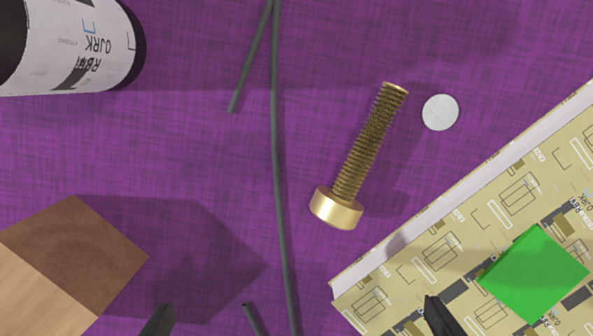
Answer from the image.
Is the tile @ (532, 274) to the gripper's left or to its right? Right.
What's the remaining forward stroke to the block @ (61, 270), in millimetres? 34 millimetres.
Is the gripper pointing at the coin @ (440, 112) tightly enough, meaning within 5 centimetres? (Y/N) N.
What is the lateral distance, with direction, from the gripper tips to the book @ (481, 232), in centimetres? Right by 10.8 centimetres.
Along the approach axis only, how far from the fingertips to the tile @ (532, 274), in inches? 2.3 inches.
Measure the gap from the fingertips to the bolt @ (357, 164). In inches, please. 3.4 inches.
